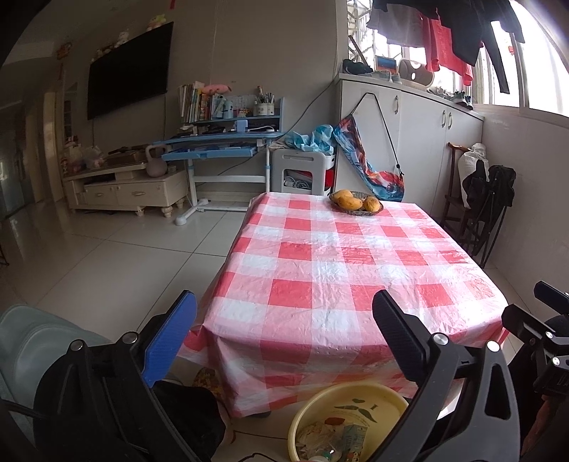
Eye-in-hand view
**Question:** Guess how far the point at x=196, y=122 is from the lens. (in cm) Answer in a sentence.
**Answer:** From where the picture was taken, the point at x=196, y=122 is about 136.0 centimeters away.

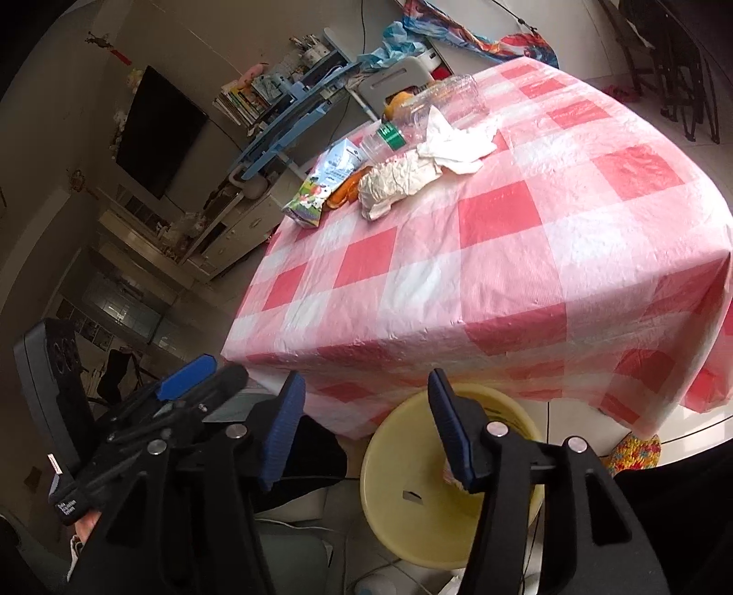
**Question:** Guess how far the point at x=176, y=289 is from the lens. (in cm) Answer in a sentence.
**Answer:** From where the picture was taken, the point at x=176, y=289 is about 367.9 centimeters away.

